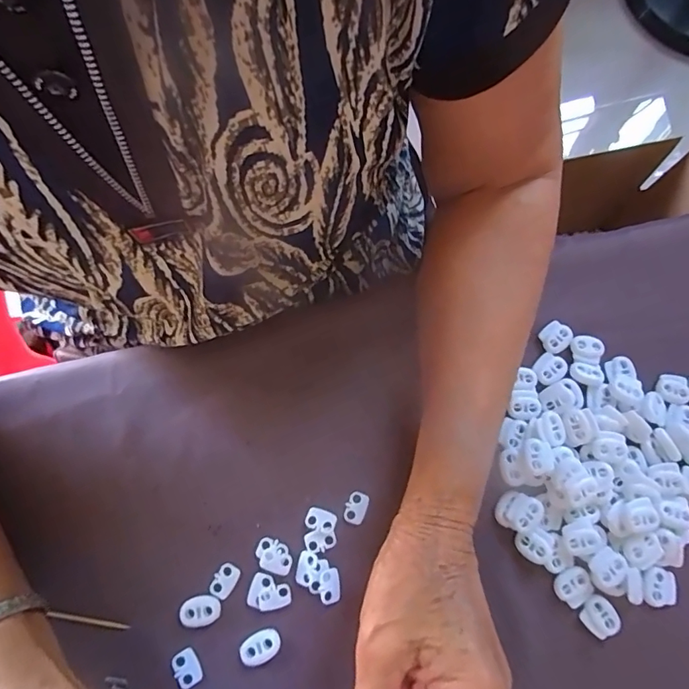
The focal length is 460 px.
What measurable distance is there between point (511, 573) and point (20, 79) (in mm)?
322

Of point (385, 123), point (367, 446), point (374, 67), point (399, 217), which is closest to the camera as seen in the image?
point (374, 67)

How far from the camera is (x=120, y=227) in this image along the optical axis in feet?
0.706

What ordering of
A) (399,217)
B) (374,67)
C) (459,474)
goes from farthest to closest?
1. (399,217)
2. (459,474)
3. (374,67)

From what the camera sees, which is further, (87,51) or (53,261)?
(53,261)

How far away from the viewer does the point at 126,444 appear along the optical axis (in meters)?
0.305

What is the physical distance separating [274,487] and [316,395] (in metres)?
0.064

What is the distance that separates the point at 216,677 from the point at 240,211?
25.6 cm

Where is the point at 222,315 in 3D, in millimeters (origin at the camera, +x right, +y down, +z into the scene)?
(-69, -17, 271)

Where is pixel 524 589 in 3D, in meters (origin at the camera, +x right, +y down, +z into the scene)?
(0.109, 0.148, 0.267)

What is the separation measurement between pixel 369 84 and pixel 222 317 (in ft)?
0.491

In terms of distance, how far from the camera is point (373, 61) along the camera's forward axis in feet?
0.575

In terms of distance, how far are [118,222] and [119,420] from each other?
14.9 centimetres

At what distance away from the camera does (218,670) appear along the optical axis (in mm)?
269

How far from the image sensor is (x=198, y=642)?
0.897 ft

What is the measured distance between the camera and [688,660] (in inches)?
9.90

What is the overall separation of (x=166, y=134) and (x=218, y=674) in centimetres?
28.1

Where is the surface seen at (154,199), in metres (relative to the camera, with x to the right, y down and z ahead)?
(-0.079, -0.061, 0.202)

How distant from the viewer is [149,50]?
0.153 metres

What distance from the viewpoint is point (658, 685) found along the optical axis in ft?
0.819

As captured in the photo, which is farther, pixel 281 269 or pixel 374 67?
pixel 281 269

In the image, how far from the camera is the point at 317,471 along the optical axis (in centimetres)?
29.7

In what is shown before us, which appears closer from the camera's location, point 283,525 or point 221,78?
point 221,78
